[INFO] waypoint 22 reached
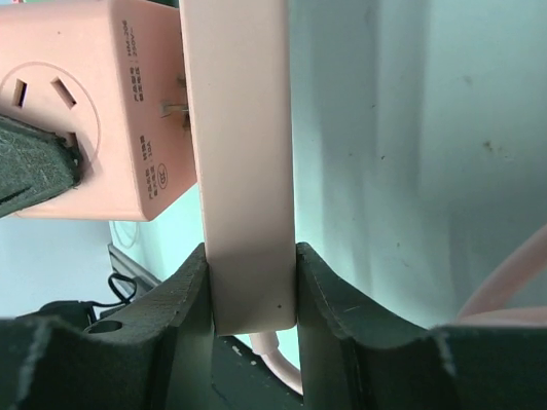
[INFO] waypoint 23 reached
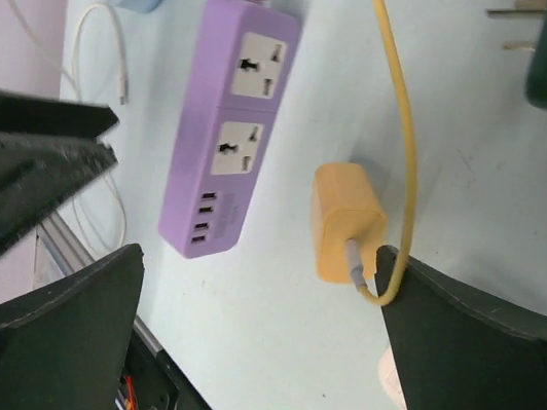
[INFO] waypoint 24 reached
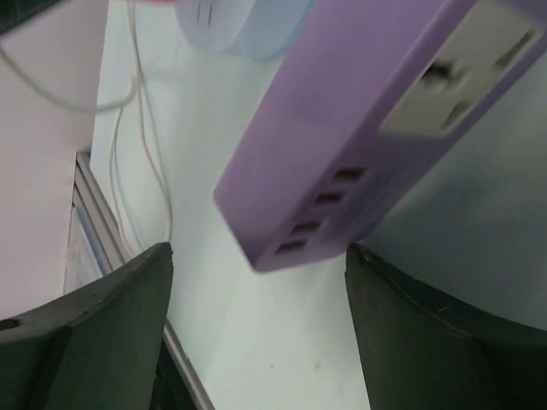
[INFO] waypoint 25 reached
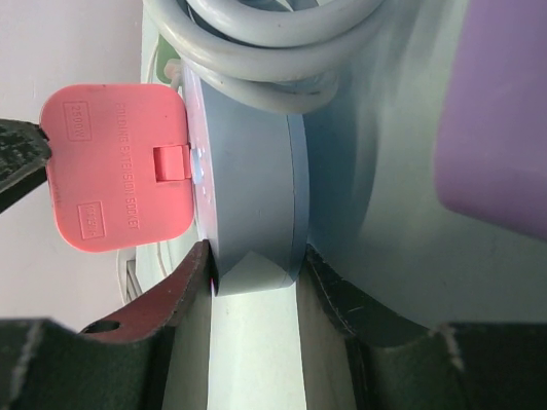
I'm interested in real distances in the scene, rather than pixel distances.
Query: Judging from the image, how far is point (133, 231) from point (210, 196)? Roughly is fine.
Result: 5 centimeters.
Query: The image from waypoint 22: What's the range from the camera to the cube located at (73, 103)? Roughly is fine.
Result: 10 centimeters.
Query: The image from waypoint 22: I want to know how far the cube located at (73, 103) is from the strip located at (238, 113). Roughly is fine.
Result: 4 centimeters.
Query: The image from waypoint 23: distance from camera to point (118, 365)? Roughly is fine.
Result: 12 centimeters.
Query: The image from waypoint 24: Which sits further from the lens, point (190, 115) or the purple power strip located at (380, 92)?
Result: Point (190, 115).
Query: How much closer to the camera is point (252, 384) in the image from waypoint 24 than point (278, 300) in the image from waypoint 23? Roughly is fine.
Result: 5 centimeters.
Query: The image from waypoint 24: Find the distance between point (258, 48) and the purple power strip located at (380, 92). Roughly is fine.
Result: 9 centimeters.
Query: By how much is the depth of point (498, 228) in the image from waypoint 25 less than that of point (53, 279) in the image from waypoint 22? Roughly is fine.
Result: 59 centimeters.
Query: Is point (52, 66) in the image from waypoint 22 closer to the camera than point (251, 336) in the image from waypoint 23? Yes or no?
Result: Yes.
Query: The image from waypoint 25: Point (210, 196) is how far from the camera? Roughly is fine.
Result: 12 centimeters.
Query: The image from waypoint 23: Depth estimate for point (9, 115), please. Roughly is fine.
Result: 23 centimeters.
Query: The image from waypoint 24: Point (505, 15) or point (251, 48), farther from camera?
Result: Point (251, 48).
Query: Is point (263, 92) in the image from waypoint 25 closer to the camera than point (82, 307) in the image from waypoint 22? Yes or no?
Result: Yes.
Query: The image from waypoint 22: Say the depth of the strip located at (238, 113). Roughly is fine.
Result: 11 centimeters.
